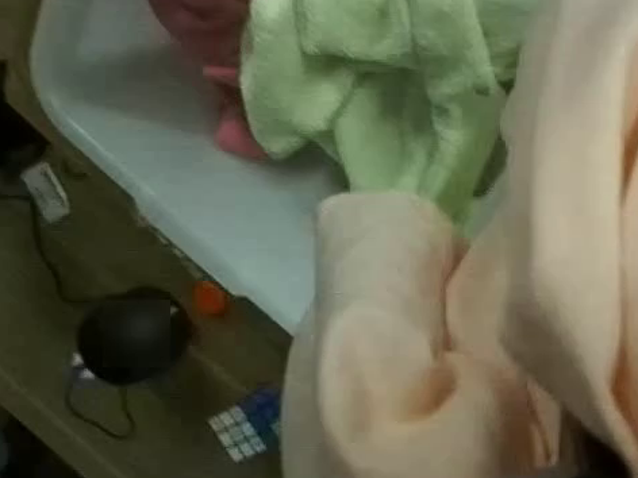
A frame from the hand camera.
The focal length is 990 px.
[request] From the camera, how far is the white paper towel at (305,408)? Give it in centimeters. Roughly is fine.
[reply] White paper towel not found.
[request] How far is the green cloth at (412,18) from where the picture was taken? Give it in centimeters. Roughly is fine.
[reply] Roughly 45 cm.
[request] Is the spot at (61,262) out past 78 cm from the camera?
[reply] Yes.
